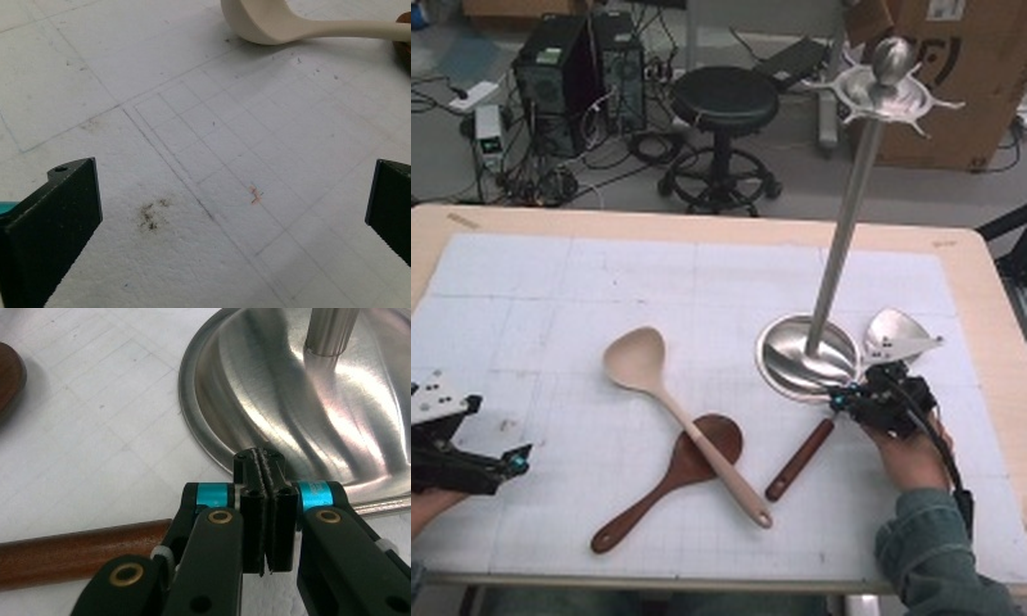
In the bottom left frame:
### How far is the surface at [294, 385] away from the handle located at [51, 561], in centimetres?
12.9

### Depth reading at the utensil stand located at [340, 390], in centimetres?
12.8

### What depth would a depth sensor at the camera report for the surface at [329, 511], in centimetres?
6.9

